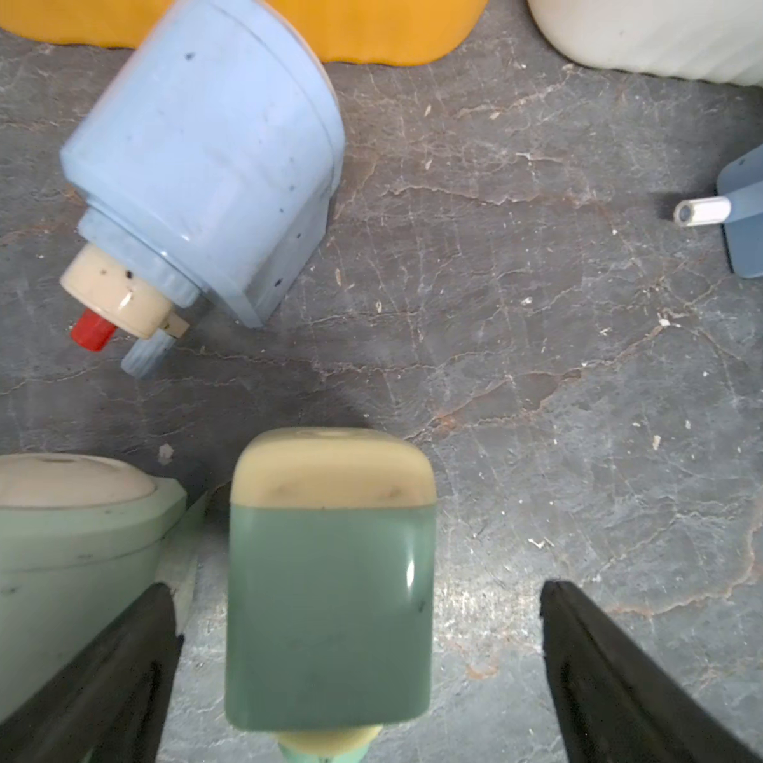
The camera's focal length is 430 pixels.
Prompt: Operator question: how far should I jog the arm left/right and up/down to center on the blue sharpener at (206,164) (centimeters)?
Response: left by 3.3 / up by 8.3

Prompt: How long is a straight line from the fingertips to the green pencil sharpener at (329,595) (centimeters)?
Response: 0.9

Prompt: How much further along its pointing direction must the tool tip go to reach the level of the blue sharpener at (206,164) (centimeters)?
Response: 4.4

